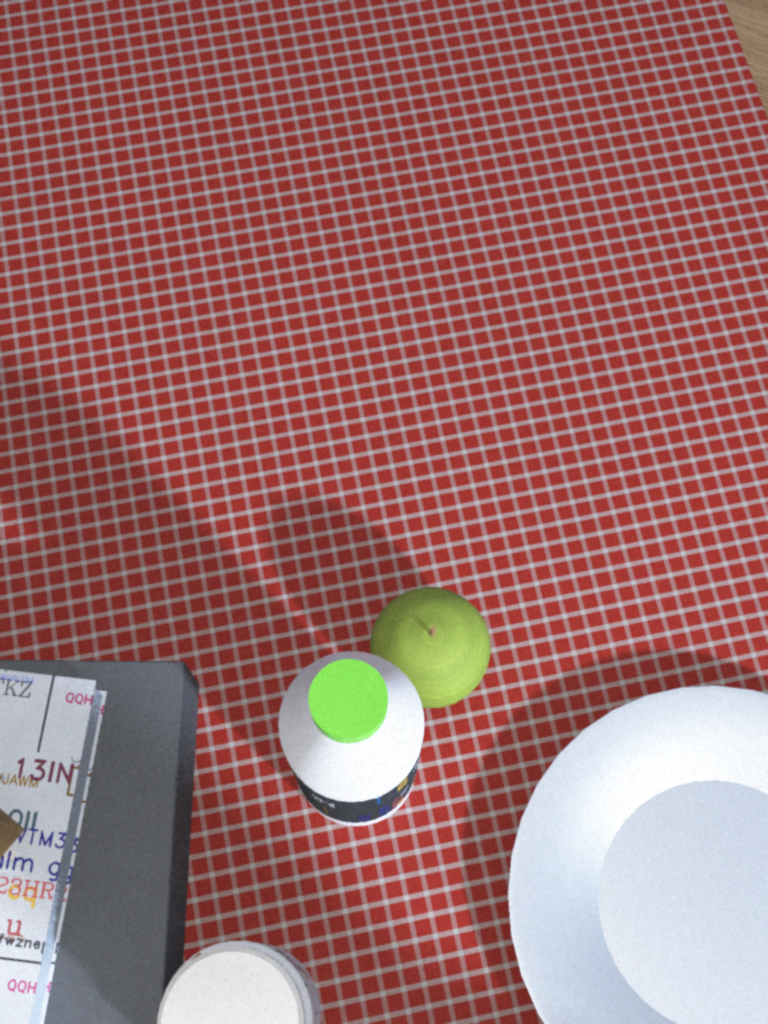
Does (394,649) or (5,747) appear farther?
(394,649)

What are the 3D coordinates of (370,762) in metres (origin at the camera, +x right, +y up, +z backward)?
(-0.005, -0.099, -0.506)

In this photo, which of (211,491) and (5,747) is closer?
(5,747)

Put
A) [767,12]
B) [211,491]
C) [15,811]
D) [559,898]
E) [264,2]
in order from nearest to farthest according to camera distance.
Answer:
[15,811]
[559,898]
[211,491]
[264,2]
[767,12]

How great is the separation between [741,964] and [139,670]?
317 millimetres

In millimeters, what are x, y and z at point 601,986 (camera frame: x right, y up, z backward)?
(102, -222, -600)

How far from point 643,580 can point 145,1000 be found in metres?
0.320

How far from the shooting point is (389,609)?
2.047ft

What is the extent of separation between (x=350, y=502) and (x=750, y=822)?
0.852ft

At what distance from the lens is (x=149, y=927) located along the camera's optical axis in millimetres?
564

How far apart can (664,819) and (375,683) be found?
22.1 cm

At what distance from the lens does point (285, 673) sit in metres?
0.657

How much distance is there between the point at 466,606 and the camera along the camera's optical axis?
62.2cm

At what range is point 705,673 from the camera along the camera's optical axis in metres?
0.658

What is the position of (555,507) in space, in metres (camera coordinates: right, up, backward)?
(0.092, 0.002, -0.688)

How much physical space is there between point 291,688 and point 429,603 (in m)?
0.109

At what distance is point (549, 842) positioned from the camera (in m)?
0.617

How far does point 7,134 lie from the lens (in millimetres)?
765

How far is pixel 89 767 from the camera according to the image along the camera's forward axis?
1.921ft

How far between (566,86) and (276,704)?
1.352ft

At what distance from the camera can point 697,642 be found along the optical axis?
2.176 feet

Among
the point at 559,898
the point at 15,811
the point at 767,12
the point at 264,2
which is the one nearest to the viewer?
the point at 15,811
